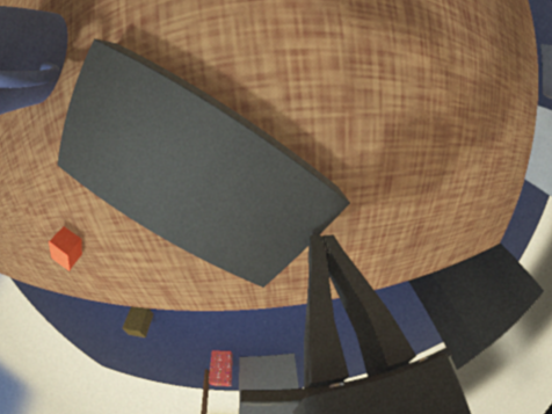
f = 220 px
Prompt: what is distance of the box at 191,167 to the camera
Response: 0.119 m

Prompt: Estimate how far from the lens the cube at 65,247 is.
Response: 0.149 m

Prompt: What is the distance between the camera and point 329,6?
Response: 0.096 m

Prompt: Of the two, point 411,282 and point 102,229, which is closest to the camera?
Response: Point 102,229

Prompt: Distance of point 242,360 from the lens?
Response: 1.948 m

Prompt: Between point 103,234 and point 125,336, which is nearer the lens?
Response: Point 103,234

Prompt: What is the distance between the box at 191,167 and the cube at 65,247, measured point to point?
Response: 0.191 m

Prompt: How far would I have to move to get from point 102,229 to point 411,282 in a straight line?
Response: 1.416 m

